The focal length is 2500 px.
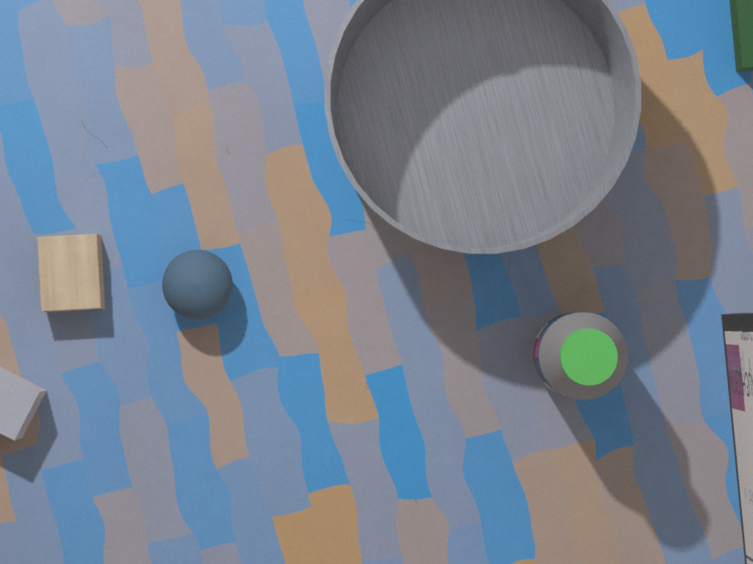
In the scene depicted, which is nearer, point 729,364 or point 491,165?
point 729,364

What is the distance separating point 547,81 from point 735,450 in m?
0.243

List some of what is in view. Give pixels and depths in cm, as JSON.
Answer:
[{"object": "ball", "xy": [197, 284], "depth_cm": 138.9}]

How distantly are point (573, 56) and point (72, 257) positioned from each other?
30.7cm

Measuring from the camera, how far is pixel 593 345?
1.319 m

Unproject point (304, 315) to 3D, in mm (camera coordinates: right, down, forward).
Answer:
(-41, 19, 1429)

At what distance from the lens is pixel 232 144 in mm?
1431

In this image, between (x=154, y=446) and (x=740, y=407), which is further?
(x=154, y=446)

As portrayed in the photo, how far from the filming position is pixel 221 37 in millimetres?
1432

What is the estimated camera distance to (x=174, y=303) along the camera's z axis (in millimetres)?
1398

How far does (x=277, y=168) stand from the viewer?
143.0cm

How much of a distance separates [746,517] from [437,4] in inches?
13.55

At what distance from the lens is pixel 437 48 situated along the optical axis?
142.7 cm

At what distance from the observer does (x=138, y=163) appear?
1.430 m

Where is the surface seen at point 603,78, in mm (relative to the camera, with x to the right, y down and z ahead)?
(130, -117, 1427)

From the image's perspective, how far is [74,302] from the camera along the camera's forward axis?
140.7 cm

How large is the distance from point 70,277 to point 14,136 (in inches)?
3.58
